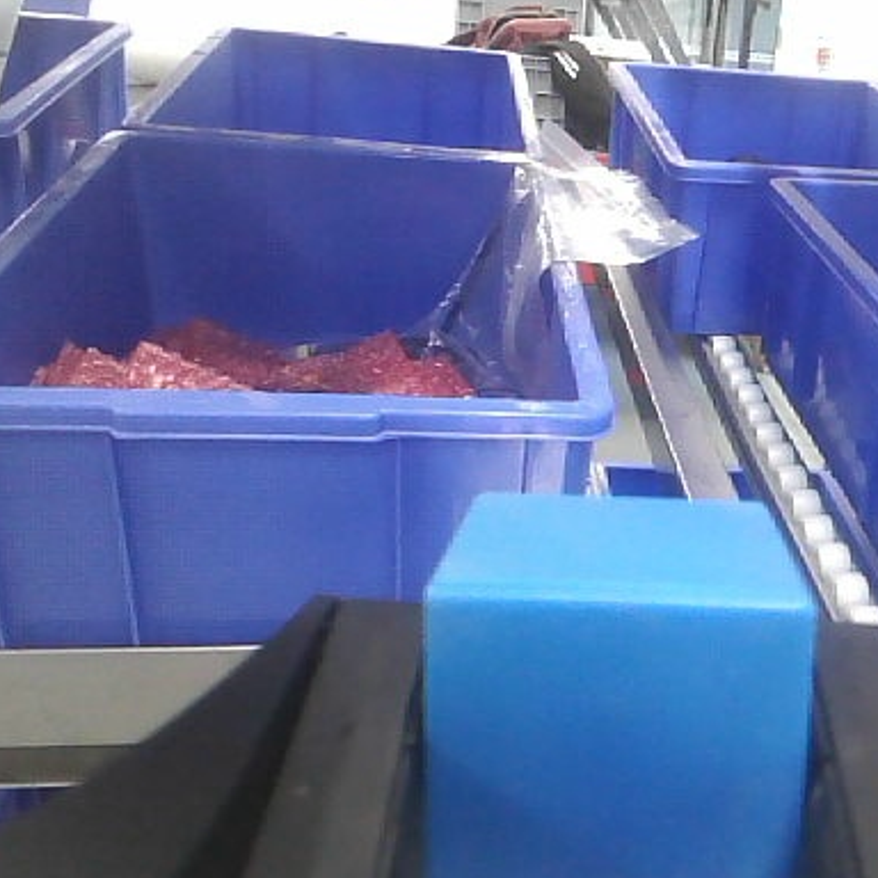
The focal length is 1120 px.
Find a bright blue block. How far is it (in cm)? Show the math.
Position in the image: (620, 725)
Edge pixels: (427, 718), (811, 730)
Span in the image = √((811 - 427)² + (730 - 718)²) = 384 px
Actual span ≈ 3.4 cm
Depth = focal length · actual span / span in the image = 1120 · 3.4 / 384 = 9.9 cm
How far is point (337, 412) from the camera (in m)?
0.539
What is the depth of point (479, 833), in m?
0.103
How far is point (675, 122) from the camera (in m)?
1.400
